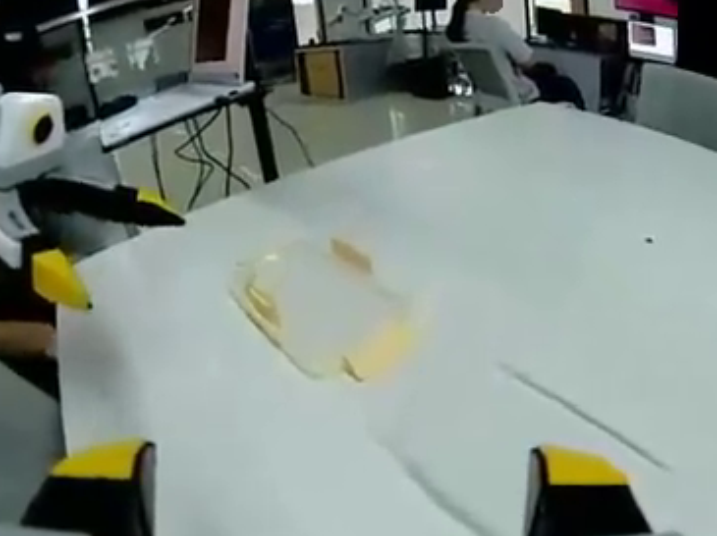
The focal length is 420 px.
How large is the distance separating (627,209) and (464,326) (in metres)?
0.328

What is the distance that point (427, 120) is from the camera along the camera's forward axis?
11.109 ft

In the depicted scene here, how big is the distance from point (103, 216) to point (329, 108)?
416.0 centimetres

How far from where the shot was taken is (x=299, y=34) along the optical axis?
5.059 m

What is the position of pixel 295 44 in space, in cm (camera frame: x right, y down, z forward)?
(-82.4, -303.0, 495.0)

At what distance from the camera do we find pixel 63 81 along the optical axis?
12.657ft

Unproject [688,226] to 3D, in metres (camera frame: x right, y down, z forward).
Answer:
(0.433, -0.047, 0.410)

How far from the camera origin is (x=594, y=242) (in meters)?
0.404

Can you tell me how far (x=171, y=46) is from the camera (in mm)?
4289

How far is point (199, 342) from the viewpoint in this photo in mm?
339

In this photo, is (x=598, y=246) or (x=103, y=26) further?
(x=103, y=26)

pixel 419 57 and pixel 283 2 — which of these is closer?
pixel 419 57

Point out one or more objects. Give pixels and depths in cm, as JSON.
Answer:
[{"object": "container", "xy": [323, 307], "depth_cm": 36.5}, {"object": "laptop", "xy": [220, 24], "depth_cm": 63.2}]

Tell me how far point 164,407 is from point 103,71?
5.541 m

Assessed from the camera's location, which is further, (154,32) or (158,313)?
(154,32)

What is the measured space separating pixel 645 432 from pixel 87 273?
0.613 m

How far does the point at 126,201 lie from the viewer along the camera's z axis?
0.985 feet

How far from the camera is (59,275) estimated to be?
0.206m
